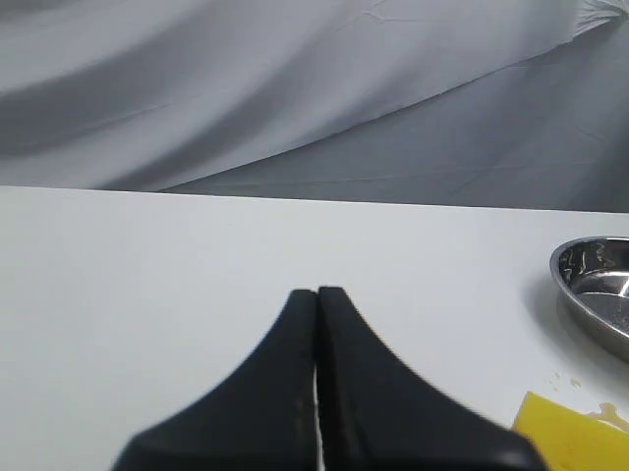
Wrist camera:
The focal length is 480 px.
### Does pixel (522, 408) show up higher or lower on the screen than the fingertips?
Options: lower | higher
lower

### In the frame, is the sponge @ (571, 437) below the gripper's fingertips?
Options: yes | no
yes

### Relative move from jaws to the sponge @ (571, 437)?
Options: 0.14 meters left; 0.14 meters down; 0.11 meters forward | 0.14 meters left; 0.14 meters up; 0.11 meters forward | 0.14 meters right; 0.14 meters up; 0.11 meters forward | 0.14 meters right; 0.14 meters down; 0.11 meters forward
0.14 meters right; 0.14 meters down; 0.11 meters forward

